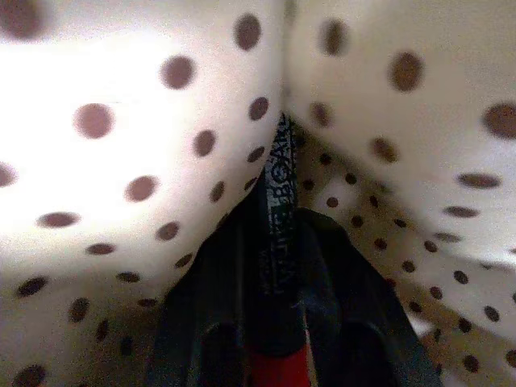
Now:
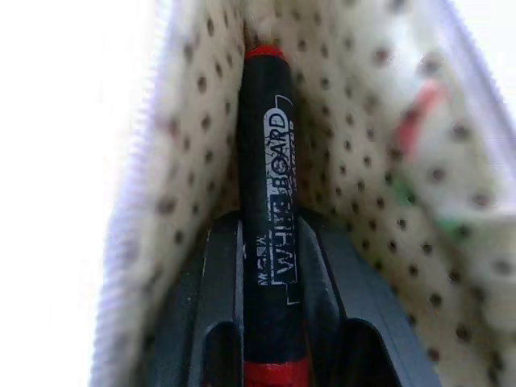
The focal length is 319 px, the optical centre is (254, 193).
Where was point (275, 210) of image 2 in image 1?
moved
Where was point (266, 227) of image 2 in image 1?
moved
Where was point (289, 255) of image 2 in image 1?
on the gripper
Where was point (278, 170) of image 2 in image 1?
moved
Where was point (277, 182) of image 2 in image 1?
moved
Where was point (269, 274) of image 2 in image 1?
moved
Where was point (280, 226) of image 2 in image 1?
moved
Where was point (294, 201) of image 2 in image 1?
on the gripper
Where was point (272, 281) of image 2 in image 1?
moved
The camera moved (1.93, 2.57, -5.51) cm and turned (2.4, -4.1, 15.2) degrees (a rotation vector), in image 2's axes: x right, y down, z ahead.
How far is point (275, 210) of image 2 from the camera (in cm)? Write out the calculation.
Match in image 1: it moved, so can't triangulate
Depth by eye ≈ 8.4 cm
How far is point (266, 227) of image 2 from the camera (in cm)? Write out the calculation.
Match in image 1: it moved, so can't triangulate
Depth by eye ≈ 8.3 cm
